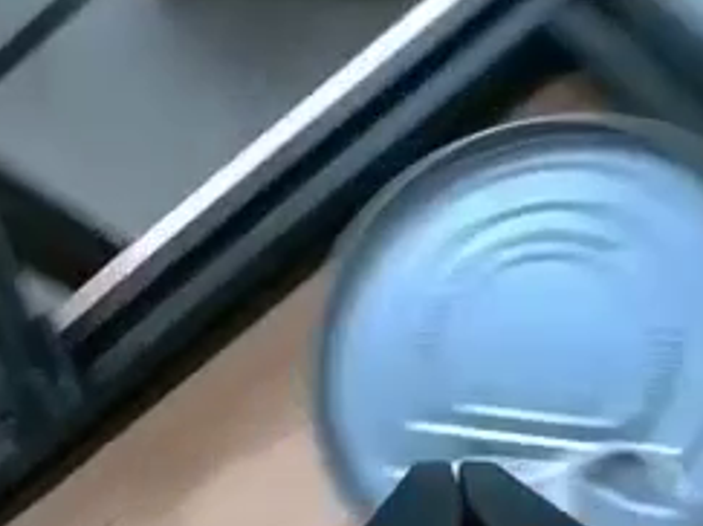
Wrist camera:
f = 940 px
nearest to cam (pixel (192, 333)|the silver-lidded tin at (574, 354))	silver-lidded tin at (574, 354)
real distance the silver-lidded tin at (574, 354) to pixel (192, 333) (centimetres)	9.8
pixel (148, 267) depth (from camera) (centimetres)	23.0
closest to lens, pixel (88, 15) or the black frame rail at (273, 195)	black frame rail at (273, 195)
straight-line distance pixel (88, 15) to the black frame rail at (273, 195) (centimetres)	151.7
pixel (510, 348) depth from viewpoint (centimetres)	16.8
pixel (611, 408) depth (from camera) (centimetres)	16.0
